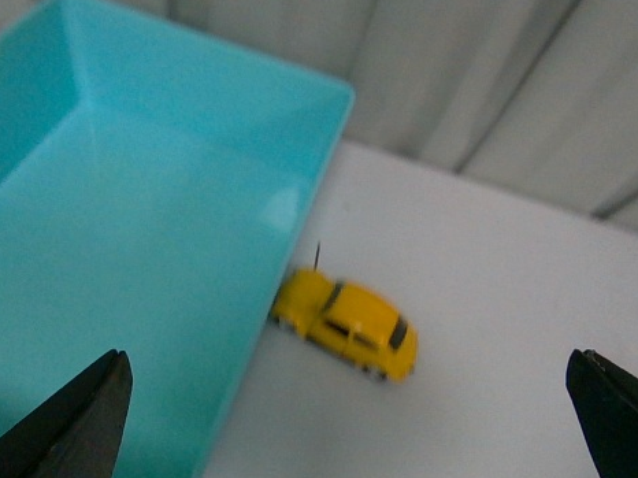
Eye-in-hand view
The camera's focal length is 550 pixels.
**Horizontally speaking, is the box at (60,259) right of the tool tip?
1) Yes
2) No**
2)

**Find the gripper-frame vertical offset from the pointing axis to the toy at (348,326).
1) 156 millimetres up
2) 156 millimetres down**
2)

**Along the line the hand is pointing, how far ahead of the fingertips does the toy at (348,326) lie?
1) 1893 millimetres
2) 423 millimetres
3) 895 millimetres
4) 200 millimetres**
4)

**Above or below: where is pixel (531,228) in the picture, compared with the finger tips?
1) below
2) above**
2)

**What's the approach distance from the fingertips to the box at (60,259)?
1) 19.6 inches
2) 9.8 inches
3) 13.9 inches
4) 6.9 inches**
2)

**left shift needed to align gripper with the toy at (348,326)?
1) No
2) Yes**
1)

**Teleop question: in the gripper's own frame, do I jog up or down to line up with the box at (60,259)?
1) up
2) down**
2)

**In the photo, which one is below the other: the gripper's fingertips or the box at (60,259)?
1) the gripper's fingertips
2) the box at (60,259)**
1)

